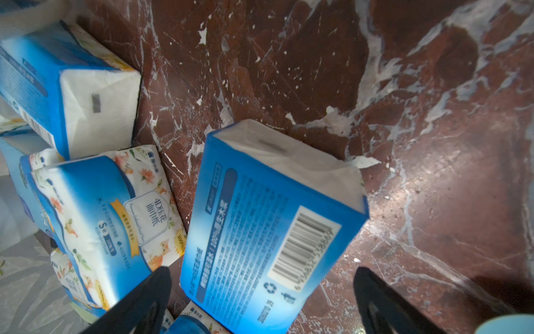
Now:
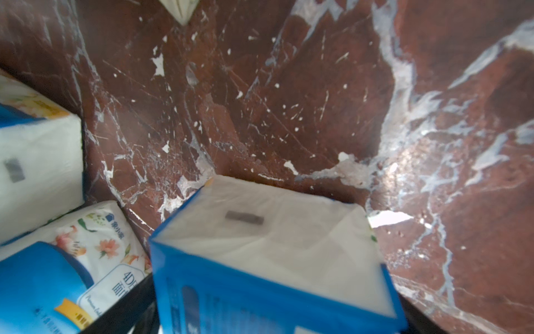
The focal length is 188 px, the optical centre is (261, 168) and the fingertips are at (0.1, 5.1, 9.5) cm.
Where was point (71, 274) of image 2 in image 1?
[122, 184]
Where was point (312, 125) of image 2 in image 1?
[308, 84]
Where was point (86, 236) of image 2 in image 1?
[134, 162]
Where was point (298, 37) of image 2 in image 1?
[302, 16]
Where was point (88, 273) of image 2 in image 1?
[132, 187]
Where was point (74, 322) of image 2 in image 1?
[120, 218]
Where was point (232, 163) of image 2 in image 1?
[247, 114]
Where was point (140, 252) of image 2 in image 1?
[167, 189]
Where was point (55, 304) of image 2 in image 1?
[111, 200]
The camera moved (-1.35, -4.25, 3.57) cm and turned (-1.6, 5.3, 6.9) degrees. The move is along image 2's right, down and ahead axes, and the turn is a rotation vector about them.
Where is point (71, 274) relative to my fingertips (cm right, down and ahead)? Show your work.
In image 1: (122, 184)
Lens distortion: small
With the camera's turn undone = (122, 184) rotated by (1.6, -5.3, -6.9) degrees = (97, 199)
Parallax in y = 199 − 274 = -75 px
Pixels from centre = 199 − 168 = 31 px
Depth = (focal length × move down − pixels from centre × move ahead) / parallax = (188 × (-4.25) − 31 × 3.57) / (-75) = (-799 − 110.67) / (-75) = -909.67 / (-75) = 12.1 cm
Right of the camera ≈ -12.3 cm
Down from the camera ≈ 6.4 cm
From the fingertips = (right, down, depth) − fingertips = (-12.3, 6.4, 12.1) − (0.1, 5.1, 9.5) = (-12.4, 1.3, 2.6) cm
Between the fingers? no
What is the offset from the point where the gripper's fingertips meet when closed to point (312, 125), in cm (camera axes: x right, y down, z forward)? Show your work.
In image 1: (308, 84)
Lens distortion: small, but non-square pixels can throw off triangulation
Depth by eye ≈ 10.3 cm
Right of the camera ≈ 2.8 cm
Down from the camera ≈ -2.2 cm
From the fingertips = (right, down, depth) − fingertips = (2.8, -2.2, 10.3) − (0.1, 5.1, 9.5) = (2.7, -7.3, 0.8) cm
Between the fingers? no
